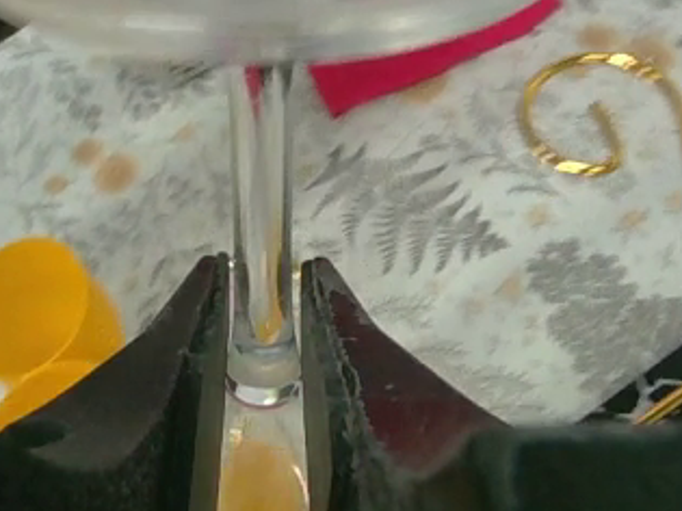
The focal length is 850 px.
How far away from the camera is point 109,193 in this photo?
692mm

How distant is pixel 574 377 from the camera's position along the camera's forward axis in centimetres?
55.9

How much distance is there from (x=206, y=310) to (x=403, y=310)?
490 millimetres

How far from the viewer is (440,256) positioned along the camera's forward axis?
0.61 meters

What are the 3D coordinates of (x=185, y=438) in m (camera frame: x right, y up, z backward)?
(-0.013, -0.015, -0.073)

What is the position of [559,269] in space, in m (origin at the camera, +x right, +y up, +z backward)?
(0.147, -0.008, -0.594)

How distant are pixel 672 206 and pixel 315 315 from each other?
53.7 cm

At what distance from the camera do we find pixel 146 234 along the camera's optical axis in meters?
0.67

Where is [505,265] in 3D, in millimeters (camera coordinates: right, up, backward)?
(113, -5, -602)

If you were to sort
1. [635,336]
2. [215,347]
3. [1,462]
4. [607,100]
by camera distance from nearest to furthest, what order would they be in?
[1,462] < [215,347] < [635,336] < [607,100]

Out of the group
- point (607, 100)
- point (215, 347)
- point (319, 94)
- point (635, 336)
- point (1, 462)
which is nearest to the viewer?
point (1, 462)

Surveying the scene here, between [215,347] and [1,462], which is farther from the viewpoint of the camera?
[215,347]

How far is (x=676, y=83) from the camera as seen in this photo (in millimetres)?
642

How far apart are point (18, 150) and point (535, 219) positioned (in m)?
0.45

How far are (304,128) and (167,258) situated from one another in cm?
15.2

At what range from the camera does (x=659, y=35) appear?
0.67m

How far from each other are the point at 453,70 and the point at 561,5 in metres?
0.11

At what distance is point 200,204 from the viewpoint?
671mm

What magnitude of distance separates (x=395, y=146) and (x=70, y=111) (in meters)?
0.30

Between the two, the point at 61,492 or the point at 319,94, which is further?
the point at 319,94

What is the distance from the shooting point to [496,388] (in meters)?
0.56

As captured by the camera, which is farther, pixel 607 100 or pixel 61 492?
pixel 607 100

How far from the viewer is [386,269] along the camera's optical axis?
0.62 m
